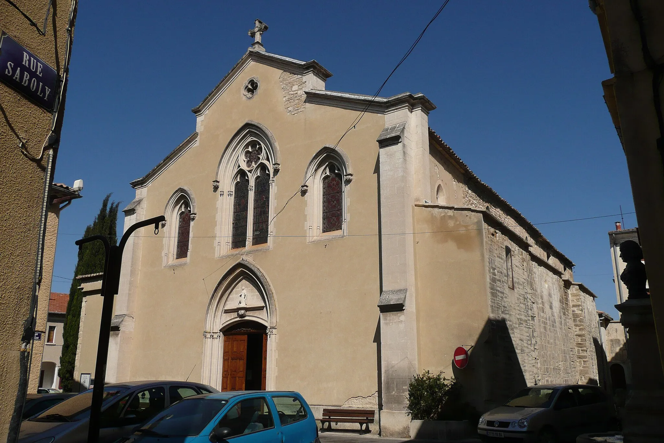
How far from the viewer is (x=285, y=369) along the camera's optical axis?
51.4ft

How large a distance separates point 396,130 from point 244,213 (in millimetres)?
6566

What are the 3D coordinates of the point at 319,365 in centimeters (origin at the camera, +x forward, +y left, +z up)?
(1491, 36, -402)

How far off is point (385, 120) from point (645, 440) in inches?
419

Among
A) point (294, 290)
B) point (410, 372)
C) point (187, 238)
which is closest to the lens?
point (410, 372)

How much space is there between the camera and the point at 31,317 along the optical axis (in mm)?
4723

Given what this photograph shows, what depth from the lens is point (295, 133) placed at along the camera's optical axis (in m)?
17.4

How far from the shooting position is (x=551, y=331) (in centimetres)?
1964

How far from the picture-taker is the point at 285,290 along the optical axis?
16281 millimetres

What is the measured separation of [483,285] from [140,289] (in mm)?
13363

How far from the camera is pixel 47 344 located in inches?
1435

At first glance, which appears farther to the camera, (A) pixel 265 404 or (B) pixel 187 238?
(B) pixel 187 238

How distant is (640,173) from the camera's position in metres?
4.76

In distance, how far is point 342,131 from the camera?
16.2 metres

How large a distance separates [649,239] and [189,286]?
16448 mm

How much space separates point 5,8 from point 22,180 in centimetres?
160

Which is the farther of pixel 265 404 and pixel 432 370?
pixel 432 370

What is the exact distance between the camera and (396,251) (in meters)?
13.8

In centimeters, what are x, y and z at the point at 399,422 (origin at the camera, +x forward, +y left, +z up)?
(1239, -158, -467)

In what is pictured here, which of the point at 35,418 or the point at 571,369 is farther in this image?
the point at 571,369

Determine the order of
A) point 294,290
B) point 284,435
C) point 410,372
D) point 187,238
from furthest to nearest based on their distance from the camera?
point 187,238 → point 294,290 → point 410,372 → point 284,435

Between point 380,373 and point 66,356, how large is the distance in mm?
18332

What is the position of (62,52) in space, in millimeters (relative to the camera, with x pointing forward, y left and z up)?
(5496, 2788, 1745)
